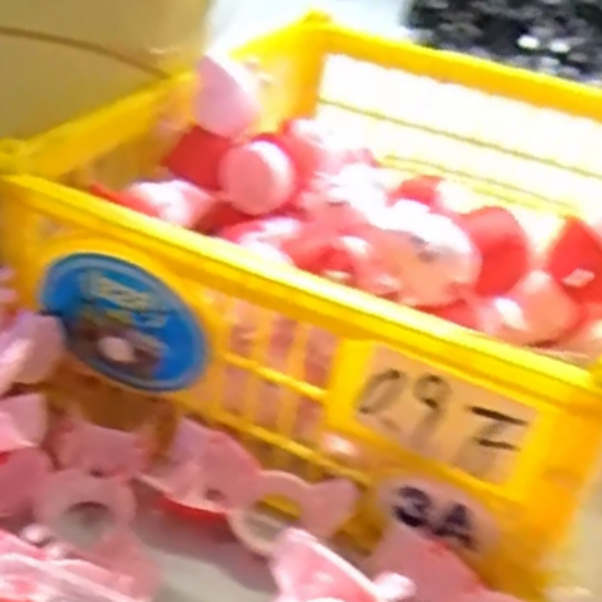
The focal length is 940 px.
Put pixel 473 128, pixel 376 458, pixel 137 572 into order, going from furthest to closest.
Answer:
pixel 473 128 > pixel 376 458 > pixel 137 572

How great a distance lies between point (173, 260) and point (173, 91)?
0.778ft

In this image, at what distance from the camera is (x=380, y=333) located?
44.7 centimetres

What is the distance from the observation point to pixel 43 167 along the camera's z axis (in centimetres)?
53.2

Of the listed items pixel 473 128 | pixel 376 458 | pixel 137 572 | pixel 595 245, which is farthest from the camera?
pixel 473 128

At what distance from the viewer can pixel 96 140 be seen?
1.924ft

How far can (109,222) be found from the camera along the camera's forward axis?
47.9 centimetres

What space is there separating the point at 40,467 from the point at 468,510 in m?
0.215

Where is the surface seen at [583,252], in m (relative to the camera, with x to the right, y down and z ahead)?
(0.164, -0.028, 0.579)

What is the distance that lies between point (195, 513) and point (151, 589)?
62 millimetres

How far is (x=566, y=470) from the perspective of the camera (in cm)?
44.0

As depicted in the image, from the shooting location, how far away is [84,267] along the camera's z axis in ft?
1.655

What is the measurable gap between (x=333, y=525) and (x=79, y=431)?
5.78 inches

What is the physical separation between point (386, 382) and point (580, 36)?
1.044m

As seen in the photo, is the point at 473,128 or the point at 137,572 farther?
the point at 473,128

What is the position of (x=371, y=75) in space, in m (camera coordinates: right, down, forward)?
(0.061, -0.198, 0.850)

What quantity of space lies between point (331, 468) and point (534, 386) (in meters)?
0.119

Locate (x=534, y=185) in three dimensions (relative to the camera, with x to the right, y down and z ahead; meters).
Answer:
(0.200, -0.099, 0.851)

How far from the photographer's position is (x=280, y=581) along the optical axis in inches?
12.61

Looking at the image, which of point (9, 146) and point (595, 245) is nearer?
point (9, 146)

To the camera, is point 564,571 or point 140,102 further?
point 140,102

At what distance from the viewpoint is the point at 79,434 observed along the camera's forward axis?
1.669ft

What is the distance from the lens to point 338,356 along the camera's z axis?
1.514 ft
